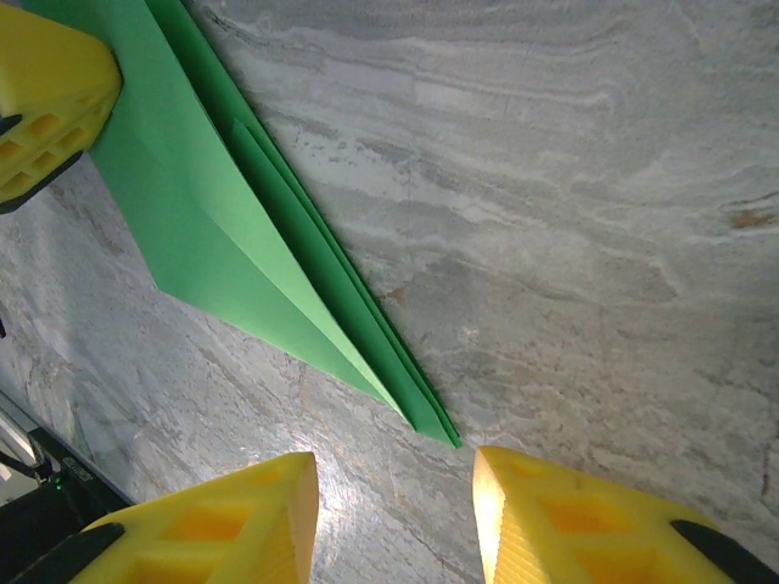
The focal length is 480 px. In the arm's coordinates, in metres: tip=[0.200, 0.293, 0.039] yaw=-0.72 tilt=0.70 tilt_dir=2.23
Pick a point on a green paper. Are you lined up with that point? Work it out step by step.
Green paper: pixel (234, 240)
Where the gripper would land, going straight down: (461, 418)
Gap right in the picture ≈ -0.078 m
Gap up in the picture ≈ 0.034 m
Picture right, in the arm's axes = (cos(yaw), sin(yaw)) = (cos(-0.72), sin(-0.72)) = (0.752, -0.659)
Picture up, in the arm's axes = (-sin(yaw), cos(yaw)) = (0.659, 0.752)
Move = gap right × picture right + gap up × picture up = -0.078 × (0.752, -0.659) + 0.034 × (0.659, 0.752) = (-0.036, 0.077) m
New position = tip + move = (0.200, 0.293) + (-0.036, 0.077) = (0.164, 0.370) m
Distance to move = √((-0.036)² + 0.077²) = 0.085 m
Lined up (within 0.02 m)? 0.085 ≥ 0.02, so no
